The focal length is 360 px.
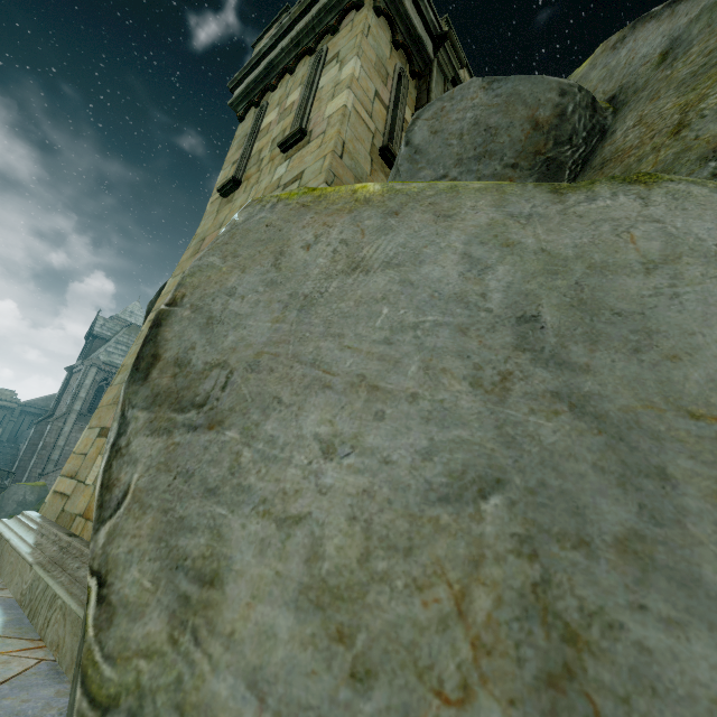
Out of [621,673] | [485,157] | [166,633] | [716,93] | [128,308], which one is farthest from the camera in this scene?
[128,308]

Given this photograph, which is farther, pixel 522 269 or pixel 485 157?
pixel 485 157

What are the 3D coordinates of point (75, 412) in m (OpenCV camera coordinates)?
(-27.27, 5.24, 34.56)

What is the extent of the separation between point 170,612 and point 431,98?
750cm

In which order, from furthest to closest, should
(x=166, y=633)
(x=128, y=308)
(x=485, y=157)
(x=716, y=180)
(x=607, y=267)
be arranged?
(x=128, y=308)
(x=485, y=157)
(x=716, y=180)
(x=607, y=267)
(x=166, y=633)

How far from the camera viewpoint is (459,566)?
738 millimetres

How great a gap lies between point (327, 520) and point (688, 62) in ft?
9.94

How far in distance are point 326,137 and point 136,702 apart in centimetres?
513

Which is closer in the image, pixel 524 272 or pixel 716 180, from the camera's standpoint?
pixel 524 272

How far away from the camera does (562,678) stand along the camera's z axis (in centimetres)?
62

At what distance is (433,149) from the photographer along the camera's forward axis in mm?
2709

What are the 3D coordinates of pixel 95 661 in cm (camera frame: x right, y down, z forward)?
(-58, 67, 79)

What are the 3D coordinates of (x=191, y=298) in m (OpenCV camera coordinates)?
(-0.67, -0.24, 1.44)

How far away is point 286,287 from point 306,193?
0.66 metres

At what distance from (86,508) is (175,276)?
12.1ft

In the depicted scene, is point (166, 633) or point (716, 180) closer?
point (166, 633)

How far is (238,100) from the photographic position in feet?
25.2

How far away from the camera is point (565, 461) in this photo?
2.68ft

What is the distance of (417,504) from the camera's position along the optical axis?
0.82 meters

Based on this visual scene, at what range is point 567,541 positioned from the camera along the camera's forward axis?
0.73 meters

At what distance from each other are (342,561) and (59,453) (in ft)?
143

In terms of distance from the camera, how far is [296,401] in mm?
1055

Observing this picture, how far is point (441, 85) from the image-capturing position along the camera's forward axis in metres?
6.69
